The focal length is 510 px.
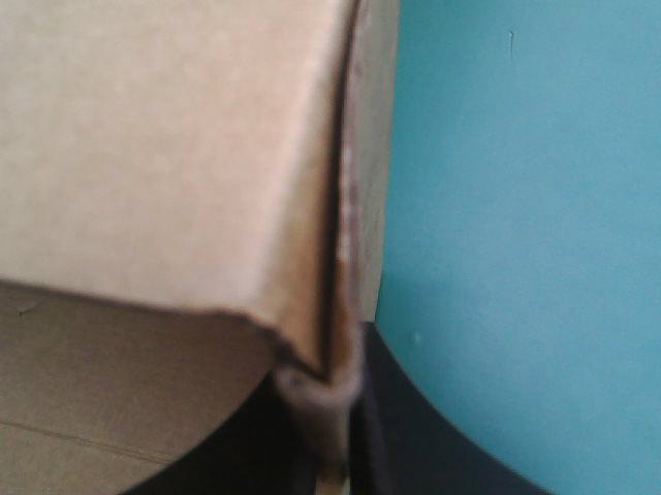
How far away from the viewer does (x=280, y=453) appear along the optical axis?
6.9 cm

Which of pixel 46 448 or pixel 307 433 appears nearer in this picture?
pixel 307 433

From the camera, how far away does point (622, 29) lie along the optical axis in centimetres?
25.8

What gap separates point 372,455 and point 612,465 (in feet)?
0.573

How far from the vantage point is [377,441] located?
0.073 meters

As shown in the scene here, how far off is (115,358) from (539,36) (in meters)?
0.260

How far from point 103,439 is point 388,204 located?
16.6 centimetres

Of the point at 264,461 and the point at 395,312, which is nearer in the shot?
the point at 264,461

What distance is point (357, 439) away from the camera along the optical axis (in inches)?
3.46

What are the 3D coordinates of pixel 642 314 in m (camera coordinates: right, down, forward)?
(0.129, 0.037, 0.212)

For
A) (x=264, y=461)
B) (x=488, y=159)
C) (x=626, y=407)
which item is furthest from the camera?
(x=488, y=159)

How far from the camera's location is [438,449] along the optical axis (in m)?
0.070

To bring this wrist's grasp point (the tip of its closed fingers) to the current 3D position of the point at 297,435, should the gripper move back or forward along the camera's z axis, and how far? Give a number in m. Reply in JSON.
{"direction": "back", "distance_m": 0.047}

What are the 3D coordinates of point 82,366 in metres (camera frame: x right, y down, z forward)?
(-0.111, 0.064, 0.231)

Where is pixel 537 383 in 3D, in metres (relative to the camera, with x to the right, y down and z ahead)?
(0.086, 0.066, 0.212)

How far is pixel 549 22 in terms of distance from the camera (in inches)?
10.54

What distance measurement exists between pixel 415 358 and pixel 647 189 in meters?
0.128

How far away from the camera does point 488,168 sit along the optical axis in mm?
247

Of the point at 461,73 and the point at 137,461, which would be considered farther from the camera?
the point at 461,73

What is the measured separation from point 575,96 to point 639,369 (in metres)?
0.129

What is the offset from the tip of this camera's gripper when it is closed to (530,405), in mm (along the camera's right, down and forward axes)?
(81, 42, 87)

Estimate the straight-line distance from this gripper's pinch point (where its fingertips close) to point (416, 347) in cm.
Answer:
11.3

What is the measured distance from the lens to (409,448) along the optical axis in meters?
0.071

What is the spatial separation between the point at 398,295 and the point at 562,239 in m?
0.077

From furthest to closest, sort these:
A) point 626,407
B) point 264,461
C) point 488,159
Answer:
point 488,159 > point 626,407 > point 264,461

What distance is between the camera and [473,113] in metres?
0.259

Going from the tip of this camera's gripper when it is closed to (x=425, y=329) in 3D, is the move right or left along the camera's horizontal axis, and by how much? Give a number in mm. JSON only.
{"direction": "right", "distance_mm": 41}
